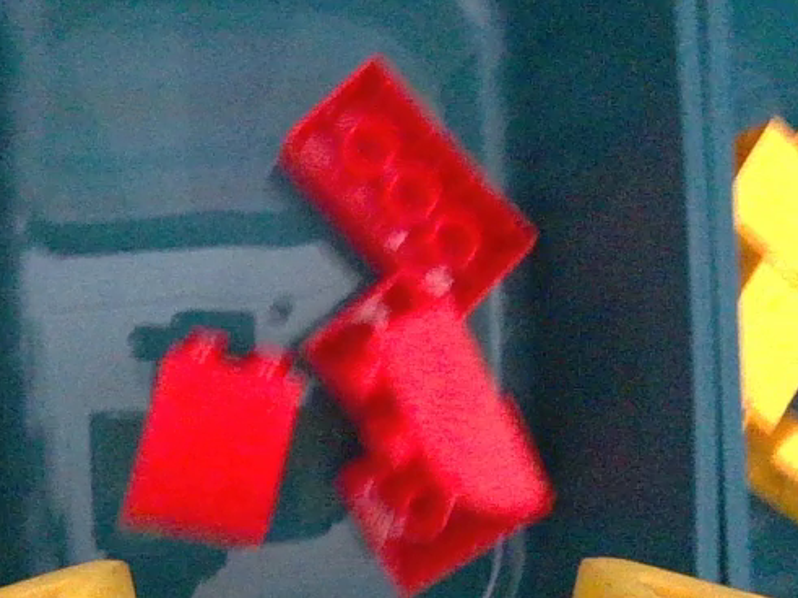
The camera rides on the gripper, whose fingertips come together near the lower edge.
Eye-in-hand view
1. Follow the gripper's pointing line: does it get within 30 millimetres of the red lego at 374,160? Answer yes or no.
No
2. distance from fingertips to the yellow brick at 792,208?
17 centimetres
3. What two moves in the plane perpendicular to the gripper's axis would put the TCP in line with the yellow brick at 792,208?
Right: 12 centimetres, then up: 3 centimetres
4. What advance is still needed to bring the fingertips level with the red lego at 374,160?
10 centimetres
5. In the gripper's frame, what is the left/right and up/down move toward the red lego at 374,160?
Right: 1 centimetre, then up: 5 centimetres
